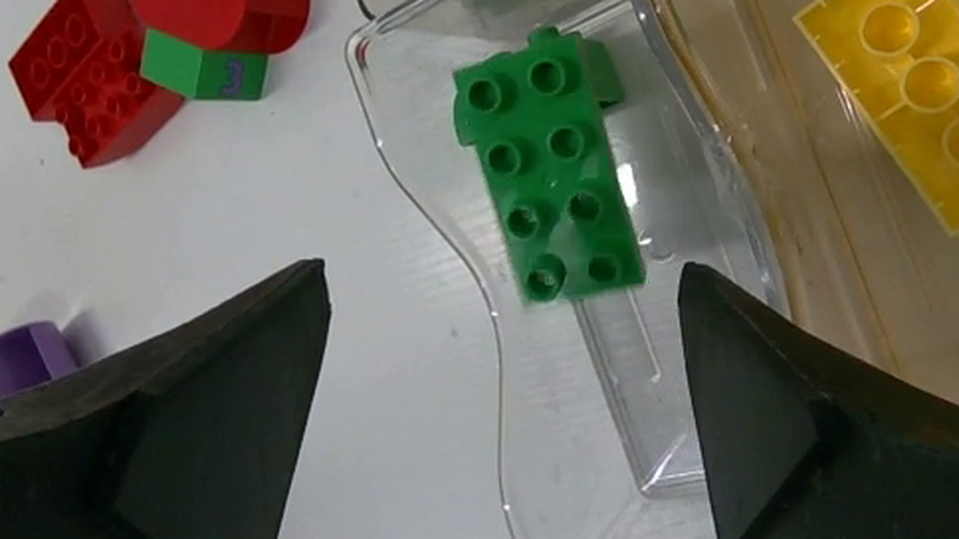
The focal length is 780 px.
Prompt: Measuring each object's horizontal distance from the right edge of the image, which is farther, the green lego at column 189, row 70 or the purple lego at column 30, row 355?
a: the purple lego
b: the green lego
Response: a

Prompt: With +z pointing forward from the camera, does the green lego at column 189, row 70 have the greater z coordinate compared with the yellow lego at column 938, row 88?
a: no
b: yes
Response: b

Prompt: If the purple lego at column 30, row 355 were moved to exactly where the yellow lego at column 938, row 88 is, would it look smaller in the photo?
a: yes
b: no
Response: b

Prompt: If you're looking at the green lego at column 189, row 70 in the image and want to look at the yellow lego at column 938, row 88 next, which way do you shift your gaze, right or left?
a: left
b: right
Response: b

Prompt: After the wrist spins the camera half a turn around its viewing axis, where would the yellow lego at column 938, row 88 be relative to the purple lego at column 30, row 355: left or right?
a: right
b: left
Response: b

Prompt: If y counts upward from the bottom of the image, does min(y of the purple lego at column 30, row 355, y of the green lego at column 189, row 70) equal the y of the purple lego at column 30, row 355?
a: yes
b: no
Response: a

